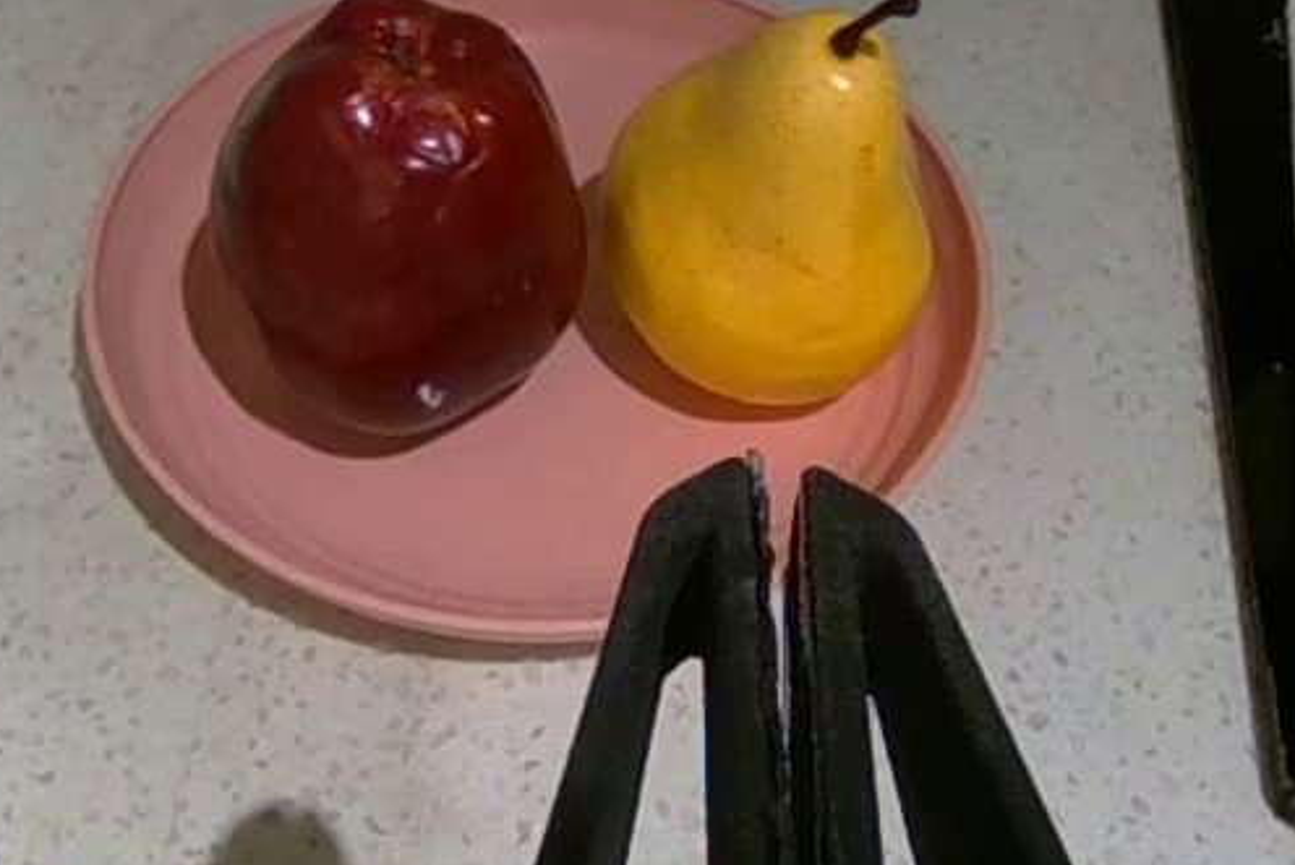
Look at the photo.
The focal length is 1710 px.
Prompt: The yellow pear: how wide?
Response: roughly 6.5 centimeters

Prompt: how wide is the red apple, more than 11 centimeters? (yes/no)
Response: no

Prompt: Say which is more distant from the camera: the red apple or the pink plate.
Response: the pink plate

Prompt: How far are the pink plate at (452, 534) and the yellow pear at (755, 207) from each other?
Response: roughly 9.3 centimeters

